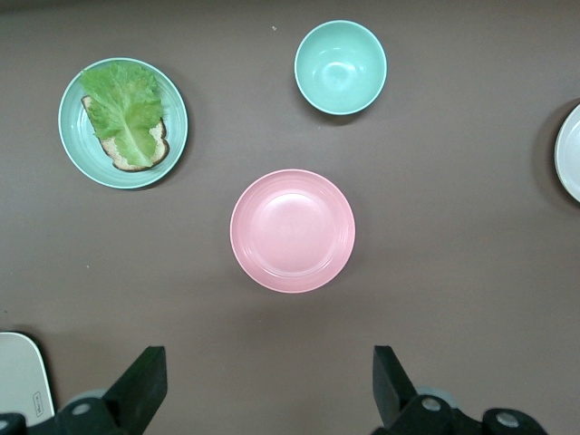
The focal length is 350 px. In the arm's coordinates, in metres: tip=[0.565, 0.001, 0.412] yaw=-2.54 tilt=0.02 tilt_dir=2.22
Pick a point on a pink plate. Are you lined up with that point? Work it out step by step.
Pink plate: at (293, 221)
Where the gripper would land: (286, 231)
Error right in the image ~ 0.011 m
Error up in the image ~ 0.016 m
Image right, in the arm's axes = (cos(yaw), sin(yaw)) = (cos(-2.54), sin(-2.54)) = (-0.824, -0.566)
Image up, in the arm's axes = (-sin(yaw), cos(yaw)) = (0.566, -0.824)
Move = error right * image right + error up * image up = 0.011 * (-0.824, -0.566) + 0.016 * (0.566, -0.824) = (0.000, -0.019) m
Target = tip + move = (0.565, 0.001) + (0.000, -0.019) = (0.565, -0.018) m
Distance to move = sqrt(0.000**2 + (-0.019)**2) = 0.019 m
Lined up (within 0.02 m)? 0.019 < 0.02, so yes
